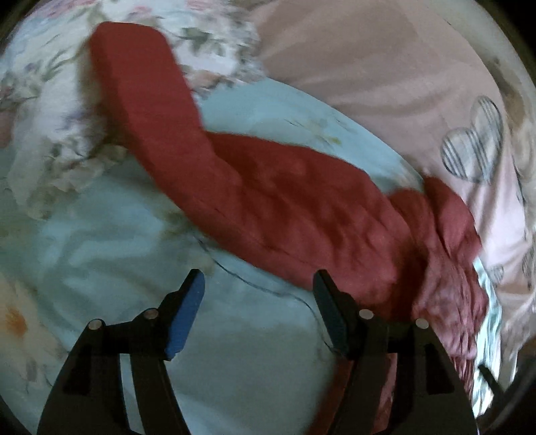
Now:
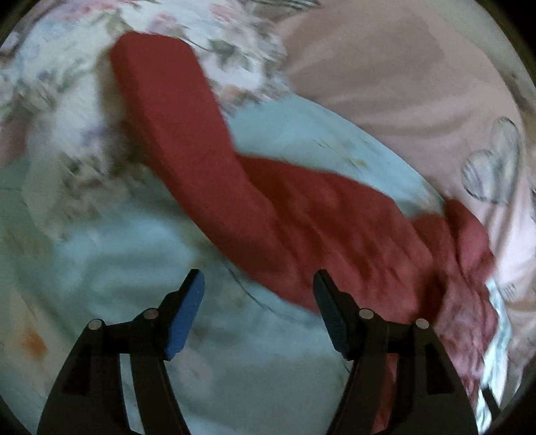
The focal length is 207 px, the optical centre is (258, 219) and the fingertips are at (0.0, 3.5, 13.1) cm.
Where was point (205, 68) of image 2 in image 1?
[178, 54]
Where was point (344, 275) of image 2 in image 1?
[313, 242]
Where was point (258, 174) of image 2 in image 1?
[226, 149]
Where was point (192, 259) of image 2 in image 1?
[162, 229]
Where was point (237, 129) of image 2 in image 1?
[209, 111]
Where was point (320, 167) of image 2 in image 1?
[291, 142]
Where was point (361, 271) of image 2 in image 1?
[333, 239]
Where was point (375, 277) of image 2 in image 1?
[348, 246]
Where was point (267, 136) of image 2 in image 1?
[239, 116]
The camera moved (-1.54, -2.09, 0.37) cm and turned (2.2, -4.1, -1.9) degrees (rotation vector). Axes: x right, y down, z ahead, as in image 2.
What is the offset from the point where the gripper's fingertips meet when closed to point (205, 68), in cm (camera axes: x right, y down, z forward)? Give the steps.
Same point in image 1: (178, 54)
Lens distortion: too large to triangulate
Depth ~ 20.2 cm
Right of the camera ~ -6.5 cm
Down from the camera ~ -18.8 cm
From the fingertips = (right, down, depth) - fingertips = (-6.5, -18.8, 20.2) - (0.0, 3.5, 13.1) = (-6.5, -22.3, 7.1) cm
Between the fingers? no
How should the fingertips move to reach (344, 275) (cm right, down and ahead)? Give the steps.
Same point in image 1: (313, 242)
Lens distortion: too large to triangulate
Depth ~ 15.4 cm
Right of the camera ~ 7.0 cm
Down from the camera ~ 4.6 cm
From the fingertips = (right, down, depth) - fingertips = (7.0, 4.6, 15.4) - (0.0, 3.5, 13.1) = (7.0, 1.1, 2.3) cm
Between the fingers? no
